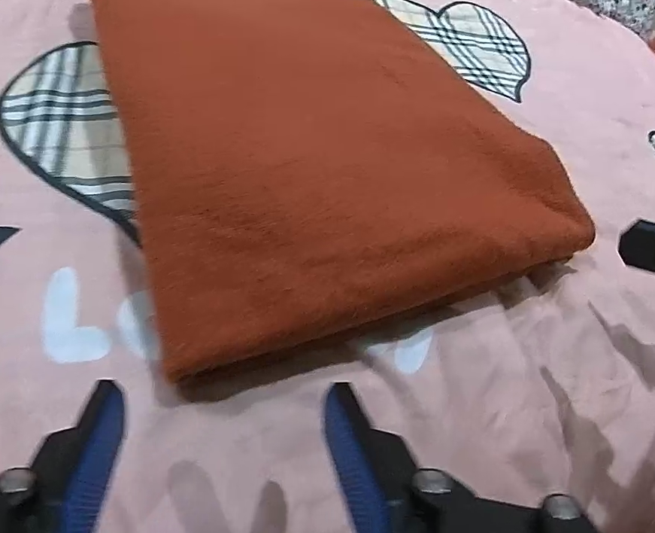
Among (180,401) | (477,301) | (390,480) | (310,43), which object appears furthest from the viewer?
(310,43)

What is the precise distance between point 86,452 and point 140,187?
110mm

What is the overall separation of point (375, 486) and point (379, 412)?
0.309ft

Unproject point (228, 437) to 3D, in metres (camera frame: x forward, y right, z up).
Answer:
(0.150, -0.033, -0.059)

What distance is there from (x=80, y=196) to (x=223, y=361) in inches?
4.29

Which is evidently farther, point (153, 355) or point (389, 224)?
point (389, 224)

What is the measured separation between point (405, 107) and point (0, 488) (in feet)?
0.800

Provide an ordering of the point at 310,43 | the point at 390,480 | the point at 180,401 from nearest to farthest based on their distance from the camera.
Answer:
the point at 390,480
the point at 180,401
the point at 310,43

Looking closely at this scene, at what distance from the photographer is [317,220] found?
0.176m

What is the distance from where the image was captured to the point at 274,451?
0.153 m

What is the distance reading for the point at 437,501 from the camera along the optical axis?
7.5 cm

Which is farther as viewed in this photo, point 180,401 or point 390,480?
point 180,401

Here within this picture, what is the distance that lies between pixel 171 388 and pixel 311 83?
0.163 meters

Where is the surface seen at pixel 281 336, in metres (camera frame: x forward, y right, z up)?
(0.157, -0.015, -0.024)

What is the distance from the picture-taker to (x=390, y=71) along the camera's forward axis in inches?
10.33

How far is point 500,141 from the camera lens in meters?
0.256

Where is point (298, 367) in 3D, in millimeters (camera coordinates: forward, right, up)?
(174, -10, -38)

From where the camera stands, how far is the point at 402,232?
18.8 cm

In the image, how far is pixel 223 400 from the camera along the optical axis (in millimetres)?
157

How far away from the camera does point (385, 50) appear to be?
279 millimetres

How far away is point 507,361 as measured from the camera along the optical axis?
0.206 metres

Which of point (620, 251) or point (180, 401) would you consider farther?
point (620, 251)

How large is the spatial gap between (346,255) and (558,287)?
0.485 feet
